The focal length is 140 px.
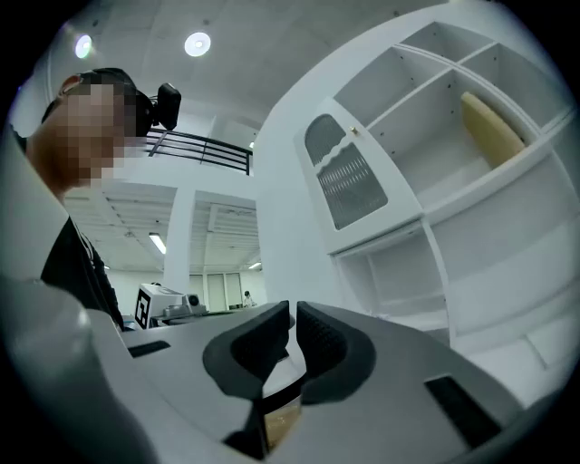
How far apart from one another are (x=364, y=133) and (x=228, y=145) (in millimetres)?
2726

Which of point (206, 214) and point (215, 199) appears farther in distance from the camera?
point (206, 214)

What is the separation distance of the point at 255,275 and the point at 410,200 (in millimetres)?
7561

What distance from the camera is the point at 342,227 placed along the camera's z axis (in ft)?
1.37

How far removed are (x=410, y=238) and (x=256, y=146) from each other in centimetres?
268.9

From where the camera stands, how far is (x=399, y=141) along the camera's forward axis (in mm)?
394

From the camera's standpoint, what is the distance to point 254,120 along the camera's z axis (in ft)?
9.62

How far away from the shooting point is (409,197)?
260 millimetres

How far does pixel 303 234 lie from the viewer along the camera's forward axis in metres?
1.01

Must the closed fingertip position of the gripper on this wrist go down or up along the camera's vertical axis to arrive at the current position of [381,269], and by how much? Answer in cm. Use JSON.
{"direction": "down", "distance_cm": 11.2}

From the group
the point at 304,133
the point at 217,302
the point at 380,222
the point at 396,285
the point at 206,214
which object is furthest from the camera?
the point at 217,302

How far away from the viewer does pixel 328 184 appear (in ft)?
1.57

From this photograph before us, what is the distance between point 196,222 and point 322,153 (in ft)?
9.04

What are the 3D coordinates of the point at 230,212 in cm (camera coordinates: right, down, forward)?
(-113.7, -36.2, 244.6)

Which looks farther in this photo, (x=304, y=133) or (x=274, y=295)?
(x=274, y=295)

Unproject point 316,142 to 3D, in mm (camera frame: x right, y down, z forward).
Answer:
(115, -397, 542)

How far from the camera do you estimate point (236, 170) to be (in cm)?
221.0

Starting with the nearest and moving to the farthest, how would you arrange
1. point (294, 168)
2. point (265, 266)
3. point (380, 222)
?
point (380, 222) → point (294, 168) → point (265, 266)

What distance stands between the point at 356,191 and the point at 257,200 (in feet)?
5.34

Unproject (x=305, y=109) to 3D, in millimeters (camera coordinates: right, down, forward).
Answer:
(150, -1230, 1097)

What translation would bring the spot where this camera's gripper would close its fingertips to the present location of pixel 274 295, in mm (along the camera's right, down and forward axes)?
(-163, 601, 1204)

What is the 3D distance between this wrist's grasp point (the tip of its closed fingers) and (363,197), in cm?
37.3

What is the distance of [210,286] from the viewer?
19.388ft

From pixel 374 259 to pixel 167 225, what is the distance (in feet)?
11.13

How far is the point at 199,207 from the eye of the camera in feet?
6.71

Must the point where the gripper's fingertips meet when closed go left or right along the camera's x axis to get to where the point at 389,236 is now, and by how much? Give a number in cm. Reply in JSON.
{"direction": "right", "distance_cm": 26.6}

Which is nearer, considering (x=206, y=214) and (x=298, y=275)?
(x=298, y=275)
